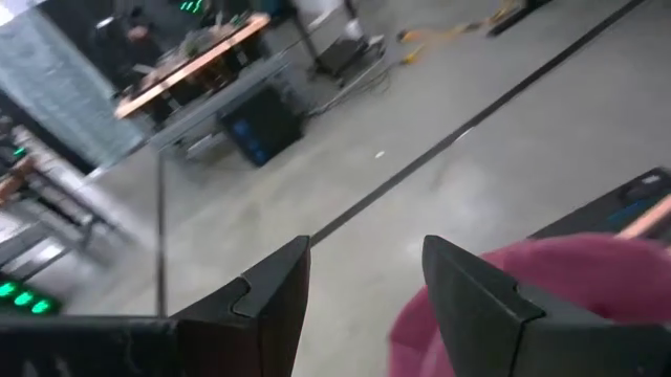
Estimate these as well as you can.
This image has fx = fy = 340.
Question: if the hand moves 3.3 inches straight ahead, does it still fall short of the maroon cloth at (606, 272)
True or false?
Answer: False.

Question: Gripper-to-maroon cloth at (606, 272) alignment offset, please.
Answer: Right: 5.4 inches; down: 2.0 inches.

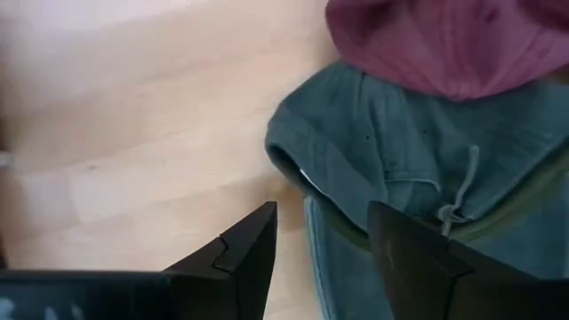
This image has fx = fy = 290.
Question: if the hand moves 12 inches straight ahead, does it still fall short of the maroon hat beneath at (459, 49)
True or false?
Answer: False.

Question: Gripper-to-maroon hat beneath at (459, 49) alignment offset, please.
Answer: Right: 4.5 inches; up: 2.5 inches.

